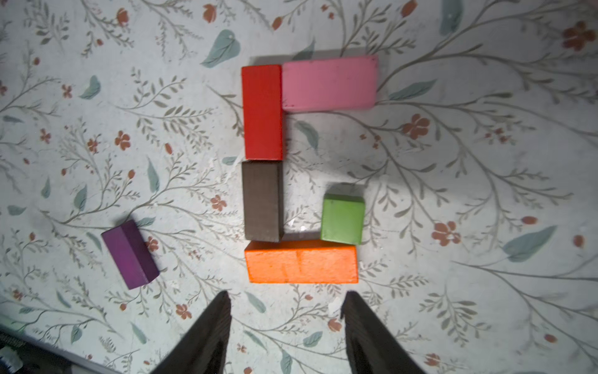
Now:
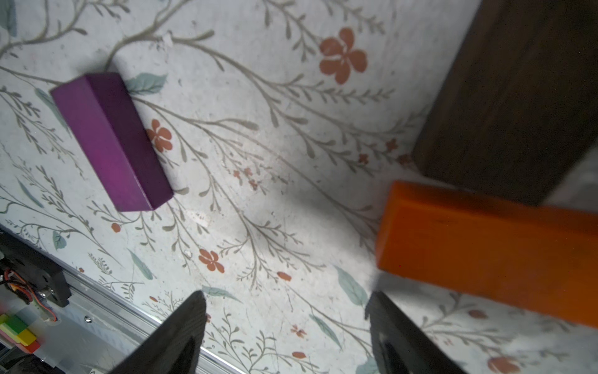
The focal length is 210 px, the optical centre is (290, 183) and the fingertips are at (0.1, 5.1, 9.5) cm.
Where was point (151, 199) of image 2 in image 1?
[148, 277]
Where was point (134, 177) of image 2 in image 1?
[139, 267]
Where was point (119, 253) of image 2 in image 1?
[123, 327]
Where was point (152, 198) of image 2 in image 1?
[148, 277]
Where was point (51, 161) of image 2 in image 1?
[86, 271]
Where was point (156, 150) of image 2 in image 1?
[150, 251]
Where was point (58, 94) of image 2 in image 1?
[105, 234]
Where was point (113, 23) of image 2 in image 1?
[132, 201]
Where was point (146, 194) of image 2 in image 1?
[145, 275]
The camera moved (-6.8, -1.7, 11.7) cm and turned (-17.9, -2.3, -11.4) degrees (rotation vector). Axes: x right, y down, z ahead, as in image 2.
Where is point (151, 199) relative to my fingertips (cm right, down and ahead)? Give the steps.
In image 1: (148, 277)
Lens distortion: small, but non-square pixels can throw off triangulation
Depth by eye ≈ 10.3 cm
Right of the camera = (x - centre x) * depth / focal length = (151 - 290) * 10.3 / 210 = -6.8 cm
Down from the camera = (y - centre y) * depth / focal length = (199 - 183) * 10.3 / 210 = 0.8 cm
From the fingertips = (right, down, depth) - fingertips = (-6.8, 0.8, 10.3) - (0.1, 5.1, 9.5) = (-6.9, -4.3, 0.8) cm
Is that point where the fingertips would close? no
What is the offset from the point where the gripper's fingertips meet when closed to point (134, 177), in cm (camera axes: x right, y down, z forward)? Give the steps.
In image 1: (139, 267)
Lens distortion: small
Without the rotation = (139, 267) rotated by (17.9, 2.3, 11.4) degrees = (152, 169)
Shift in x = 152 - 134 = 18 px
Pixels from centre = 152 - 290 = -138 px
Depth = (focal length * move right - pixels from centre * move ahead) / shift = (210 * (-6.8) - (-138) * 11.7) / 18 = (-1428 - (-1614.6)) / 18 = 186.6 / 18 = 10.4 cm
Right of the camera = (x - centre x) * depth / focal length = (134 - 290) * 10.4 / 210 = -7.7 cm
Down from the camera = (y - centre y) * depth / focal length = (177 - 183) * 10.4 / 210 = -0.3 cm
From the fingertips = (right, down, depth) - fingertips = (-7.7, -0.3, 10.4) - (0.1, 5.1, 9.5) = (-7.8, -5.4, 0.9) cm
Is that point where the fingertips would close? no
